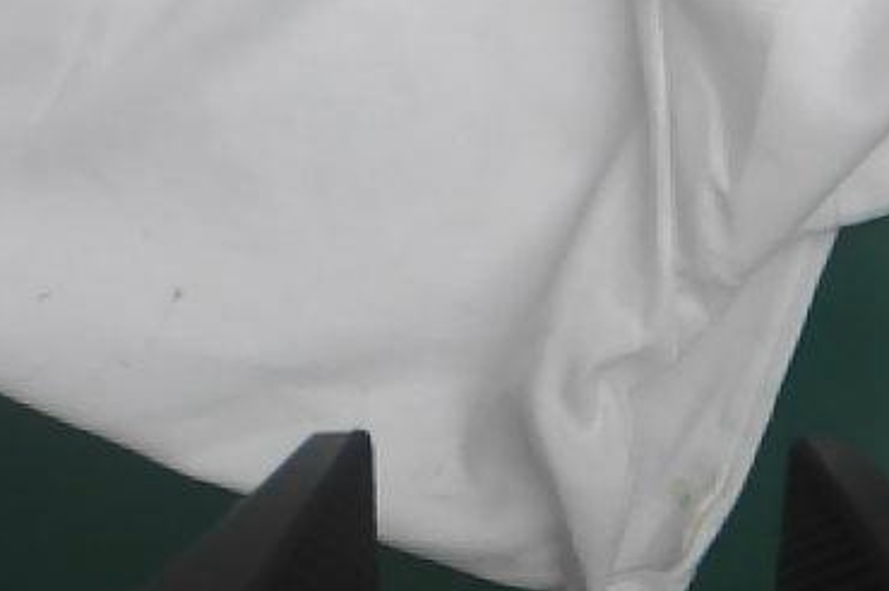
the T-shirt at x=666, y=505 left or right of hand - Right
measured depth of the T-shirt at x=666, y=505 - 22 cm
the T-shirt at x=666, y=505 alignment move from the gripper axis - 2 cm right; 6 cm down
